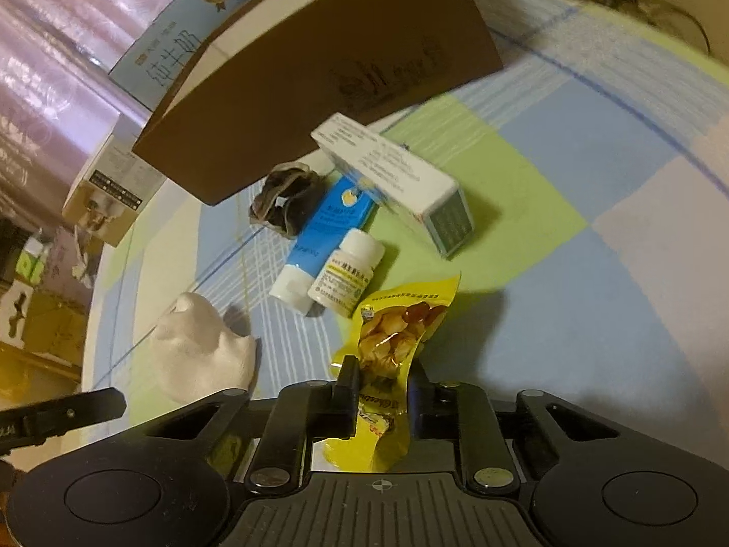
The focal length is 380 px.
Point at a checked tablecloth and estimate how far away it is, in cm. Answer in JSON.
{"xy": [587, 321], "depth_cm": 15.4}
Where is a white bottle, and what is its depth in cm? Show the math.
Position in the image: (347, 275)
Edge pixels: (327, 308), (368, 234)
Size in the image = √((368 - 327)² + (308 - 234)²) = 85 px
True size ≈ 4.9 cm
Distance = focal length × true size / size in the image = 380 × 4.9 / 85 = 21.9 cm
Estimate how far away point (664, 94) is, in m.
0.170
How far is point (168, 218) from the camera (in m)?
0.484
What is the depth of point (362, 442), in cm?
12.6
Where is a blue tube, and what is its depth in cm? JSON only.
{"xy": [321, 234], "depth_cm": 25.5}
